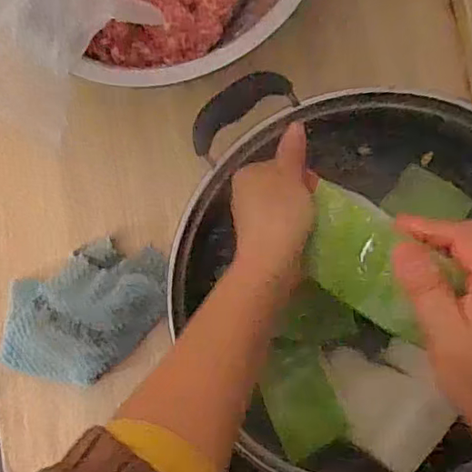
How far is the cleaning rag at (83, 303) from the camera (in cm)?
48.3
